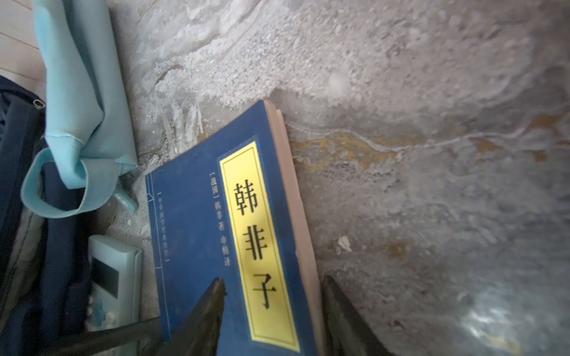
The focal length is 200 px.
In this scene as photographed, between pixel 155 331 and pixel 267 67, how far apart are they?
19.1 centimetres

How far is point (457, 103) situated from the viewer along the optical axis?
0.075 meters

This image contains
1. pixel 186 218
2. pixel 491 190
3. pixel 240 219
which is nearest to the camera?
pixel 491 190

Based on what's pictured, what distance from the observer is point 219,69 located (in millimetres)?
138

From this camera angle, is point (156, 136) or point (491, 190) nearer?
point (491, 190)

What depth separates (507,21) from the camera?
7.0 centimetres

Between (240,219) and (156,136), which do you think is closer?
(240,219)

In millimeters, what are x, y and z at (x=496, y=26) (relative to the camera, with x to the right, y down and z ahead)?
(80, -49, 71)

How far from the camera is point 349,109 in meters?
0.094

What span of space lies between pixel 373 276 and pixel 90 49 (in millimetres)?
269

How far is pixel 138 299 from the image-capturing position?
173 mm

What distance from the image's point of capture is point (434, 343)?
75 millimetres

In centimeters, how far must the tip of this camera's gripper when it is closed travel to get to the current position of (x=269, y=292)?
0.2

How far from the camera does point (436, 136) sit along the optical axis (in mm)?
78

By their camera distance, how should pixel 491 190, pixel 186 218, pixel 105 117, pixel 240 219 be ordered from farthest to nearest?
pixel 105 117 > pixel 186 218 > pixel 240 219 > pixel 491 190

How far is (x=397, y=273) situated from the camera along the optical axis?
0.082 metres

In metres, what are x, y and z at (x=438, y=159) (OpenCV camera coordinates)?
(0.065, -0.006, 0.077)

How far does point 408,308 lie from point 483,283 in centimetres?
2.6

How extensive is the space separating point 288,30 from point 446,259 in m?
0.125

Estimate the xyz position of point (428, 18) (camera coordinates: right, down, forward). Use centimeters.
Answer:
(6.4, -5.9, 8.1)

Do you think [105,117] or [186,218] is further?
[105,117]

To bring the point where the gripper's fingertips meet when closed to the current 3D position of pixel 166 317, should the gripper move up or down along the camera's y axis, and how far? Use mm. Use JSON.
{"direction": "down", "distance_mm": 47}

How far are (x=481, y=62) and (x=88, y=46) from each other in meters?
0.271

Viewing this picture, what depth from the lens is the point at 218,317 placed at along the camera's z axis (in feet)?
0.274

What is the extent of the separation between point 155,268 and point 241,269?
90 millimetres

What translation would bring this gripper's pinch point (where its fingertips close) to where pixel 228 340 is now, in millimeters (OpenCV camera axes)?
(-23, 36, 16)

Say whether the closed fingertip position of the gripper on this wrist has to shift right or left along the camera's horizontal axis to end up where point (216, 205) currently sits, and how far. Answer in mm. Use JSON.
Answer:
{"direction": "left", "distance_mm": 31}
